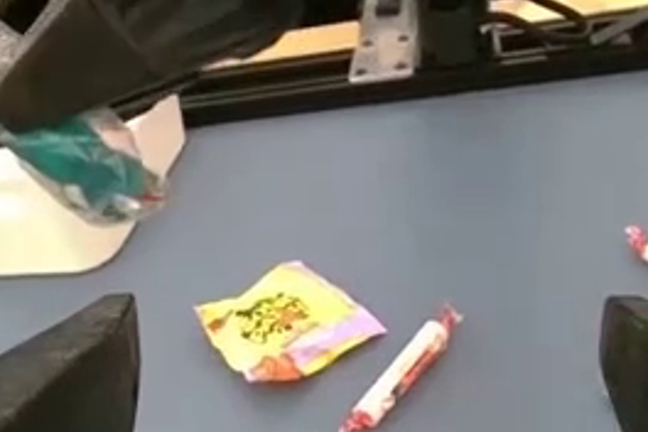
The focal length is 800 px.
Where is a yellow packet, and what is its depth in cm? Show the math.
Location: (281, 330)
Endpoints: (224, 357), (344, 295)
Apparent size = sqrt((344 - 224)^2 + (357 - 295)^2) = 135 px
Actual size: about 7.2 cm
Depth = focal length * actual size / apparent size = 800 * 7.2 / 135 = 42.7 cm
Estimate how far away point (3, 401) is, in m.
0.073
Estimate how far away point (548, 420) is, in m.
0.337
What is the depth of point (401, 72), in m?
0.606
